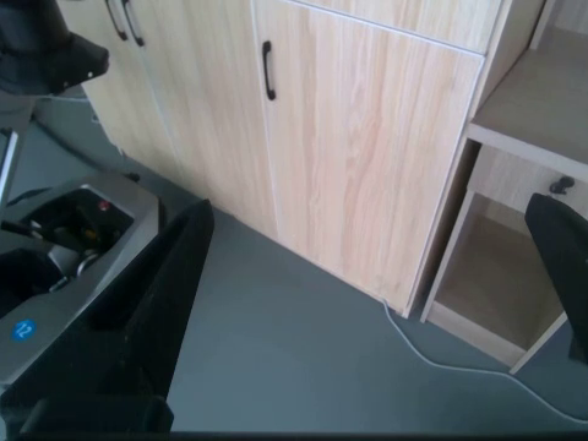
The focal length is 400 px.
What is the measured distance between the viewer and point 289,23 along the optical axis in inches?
27.11

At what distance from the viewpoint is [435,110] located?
24.36 inches

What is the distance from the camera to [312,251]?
1095mm

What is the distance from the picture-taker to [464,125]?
0.605 meters

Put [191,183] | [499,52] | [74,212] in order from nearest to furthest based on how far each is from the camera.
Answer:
[499,52], [74,212], [191,183]

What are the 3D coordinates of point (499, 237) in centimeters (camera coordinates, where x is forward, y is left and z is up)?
(107.8, -57.8, -4.8)

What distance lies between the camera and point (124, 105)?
48.83 inches

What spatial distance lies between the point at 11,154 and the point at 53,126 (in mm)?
941

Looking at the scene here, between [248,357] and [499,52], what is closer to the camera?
[499,52]

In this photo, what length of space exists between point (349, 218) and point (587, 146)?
0.479m

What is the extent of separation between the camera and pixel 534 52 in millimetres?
723

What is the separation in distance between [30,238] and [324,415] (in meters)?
0.795

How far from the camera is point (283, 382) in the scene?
3.244ft

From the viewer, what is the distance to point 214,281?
1.189 m

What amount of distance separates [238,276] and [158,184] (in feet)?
1.547

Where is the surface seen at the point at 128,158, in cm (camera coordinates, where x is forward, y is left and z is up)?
(150.7, 59.1, 22.0)

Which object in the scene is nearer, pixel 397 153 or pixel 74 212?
pixel 397 153

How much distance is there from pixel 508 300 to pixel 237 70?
0.839m

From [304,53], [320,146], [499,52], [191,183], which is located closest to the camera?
[499,52]

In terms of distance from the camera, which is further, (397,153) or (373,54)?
(397,153)

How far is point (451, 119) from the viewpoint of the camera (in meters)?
0.611

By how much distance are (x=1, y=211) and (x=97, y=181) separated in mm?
301

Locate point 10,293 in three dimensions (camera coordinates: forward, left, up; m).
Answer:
(1.165, 0.770, -0.200)
